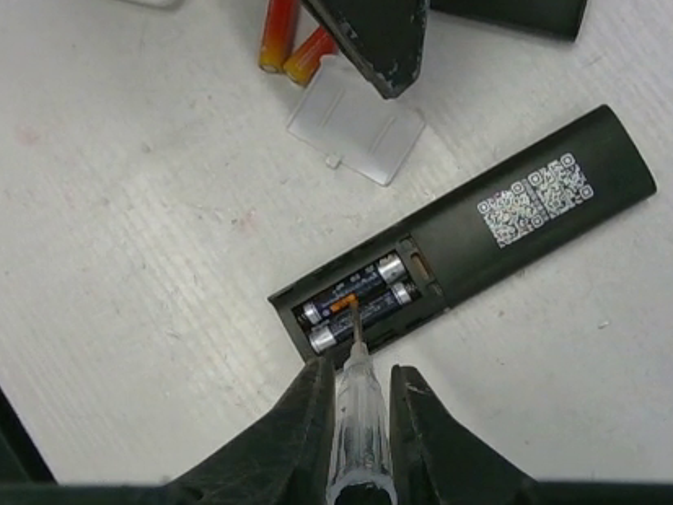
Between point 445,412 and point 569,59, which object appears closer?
point 445,412

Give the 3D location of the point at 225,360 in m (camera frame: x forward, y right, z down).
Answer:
(0.261, -0.045, 0.044)

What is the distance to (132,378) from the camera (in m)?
0.27

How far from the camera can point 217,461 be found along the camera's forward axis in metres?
0.09

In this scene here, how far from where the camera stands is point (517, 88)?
0.845 feet

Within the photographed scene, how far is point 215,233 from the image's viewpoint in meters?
0.27

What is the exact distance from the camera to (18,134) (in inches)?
11.19

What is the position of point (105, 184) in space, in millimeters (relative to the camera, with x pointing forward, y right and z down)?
(276, -96, -28)

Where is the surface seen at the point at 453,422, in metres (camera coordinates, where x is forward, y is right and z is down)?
(0.104, 0.020, 0.028)

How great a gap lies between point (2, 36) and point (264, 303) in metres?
0.16

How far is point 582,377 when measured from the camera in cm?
24.1

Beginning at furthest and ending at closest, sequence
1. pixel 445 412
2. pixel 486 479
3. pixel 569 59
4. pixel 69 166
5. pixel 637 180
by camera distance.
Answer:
pixel 69 166 → pixel 569 59 → pixel 637 180 → pixel 445 412 → pixel 486 479

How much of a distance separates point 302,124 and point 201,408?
0.12 m

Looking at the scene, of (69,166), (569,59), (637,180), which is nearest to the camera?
(637,180)

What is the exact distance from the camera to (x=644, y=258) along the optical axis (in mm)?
243

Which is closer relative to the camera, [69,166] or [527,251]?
[527,251]

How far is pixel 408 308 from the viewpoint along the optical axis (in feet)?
0.79

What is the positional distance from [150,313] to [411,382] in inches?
6.52

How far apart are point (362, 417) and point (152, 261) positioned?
168 millimetres

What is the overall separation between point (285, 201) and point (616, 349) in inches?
5.65

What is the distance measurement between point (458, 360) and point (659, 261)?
87 millimetres

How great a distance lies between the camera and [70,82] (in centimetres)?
28.4

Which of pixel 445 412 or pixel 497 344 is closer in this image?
pixel 445 412
